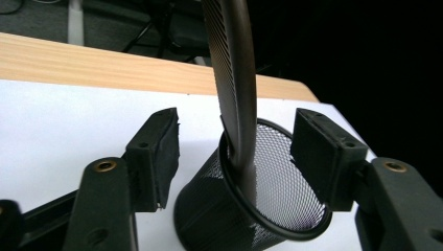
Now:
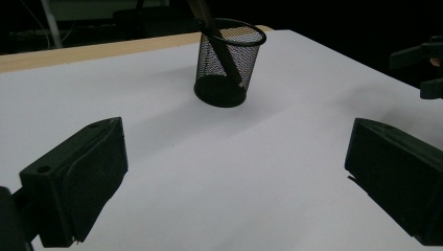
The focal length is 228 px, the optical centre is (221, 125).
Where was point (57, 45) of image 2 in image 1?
out of view
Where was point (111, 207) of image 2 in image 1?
out of view
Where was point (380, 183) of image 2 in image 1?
on the gripper
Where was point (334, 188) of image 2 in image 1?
out of view
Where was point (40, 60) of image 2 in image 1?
out of view
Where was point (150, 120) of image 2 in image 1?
out of view
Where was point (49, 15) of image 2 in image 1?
out of view
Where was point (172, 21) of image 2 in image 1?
[205, 25]
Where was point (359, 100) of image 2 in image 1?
out of view
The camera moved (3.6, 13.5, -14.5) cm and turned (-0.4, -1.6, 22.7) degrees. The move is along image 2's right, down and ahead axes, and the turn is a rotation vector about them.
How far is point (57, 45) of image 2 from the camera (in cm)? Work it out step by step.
Match in image 1: out of view, so can't triangulate
Depth ~ 139.9 cm
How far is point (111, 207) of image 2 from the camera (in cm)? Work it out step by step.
Match in image 1: out of view, so can't triangulate
Depth ~ 19.7 cm
